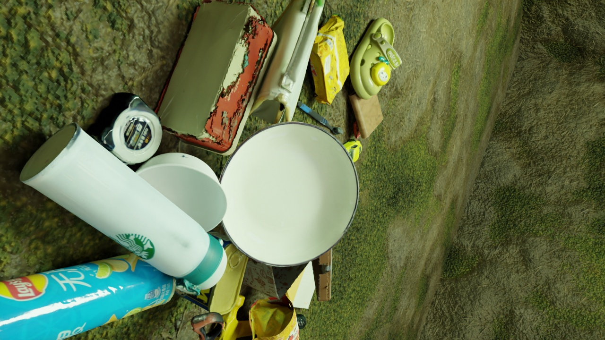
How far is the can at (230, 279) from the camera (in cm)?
59.3
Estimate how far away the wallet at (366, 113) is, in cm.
96.5
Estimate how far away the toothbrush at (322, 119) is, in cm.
83.2
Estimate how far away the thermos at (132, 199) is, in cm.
44.4
